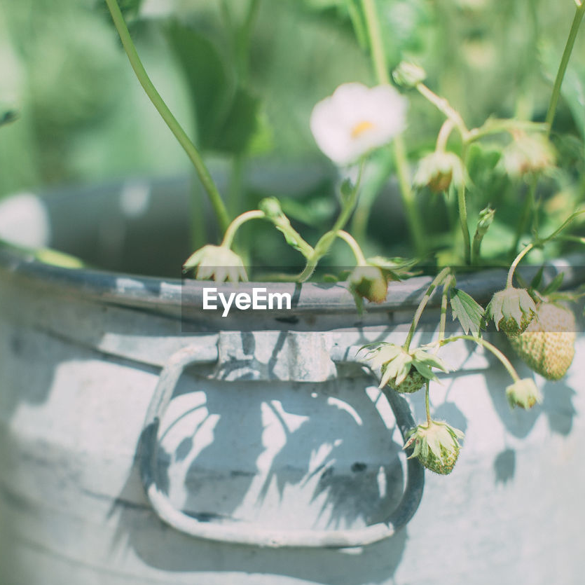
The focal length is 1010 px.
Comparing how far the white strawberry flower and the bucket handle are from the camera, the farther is the bucket handle.
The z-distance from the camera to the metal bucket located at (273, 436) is 39 centimetres.
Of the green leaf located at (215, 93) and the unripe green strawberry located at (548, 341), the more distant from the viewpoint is the green leaf.
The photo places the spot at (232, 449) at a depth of 40 centimetres.
